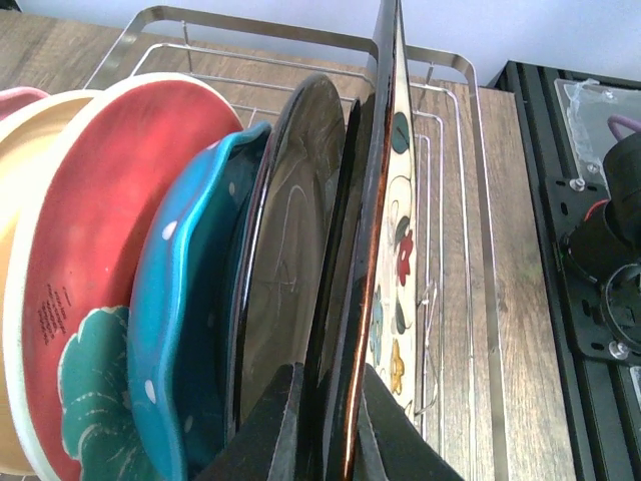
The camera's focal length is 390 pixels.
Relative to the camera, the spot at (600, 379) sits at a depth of 12.9 inches.
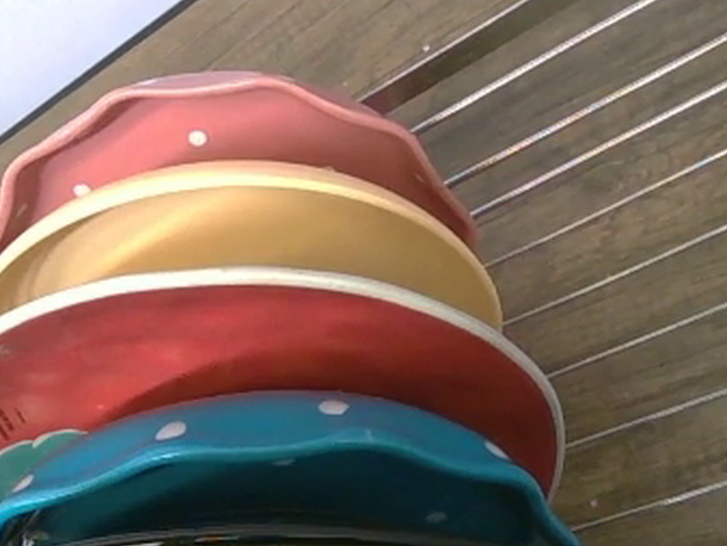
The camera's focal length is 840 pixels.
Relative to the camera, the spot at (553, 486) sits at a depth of 11.3 inches.
